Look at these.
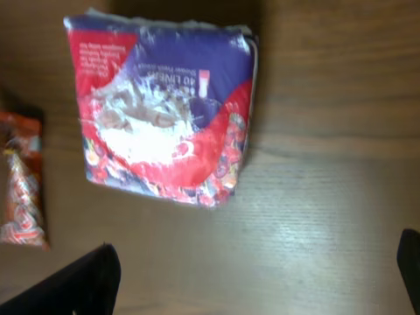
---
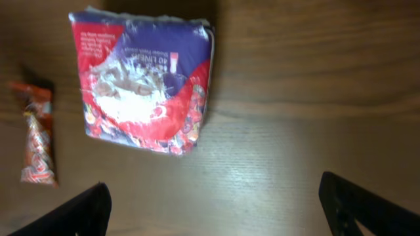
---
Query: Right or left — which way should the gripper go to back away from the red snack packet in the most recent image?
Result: Right
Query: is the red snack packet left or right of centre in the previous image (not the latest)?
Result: Left
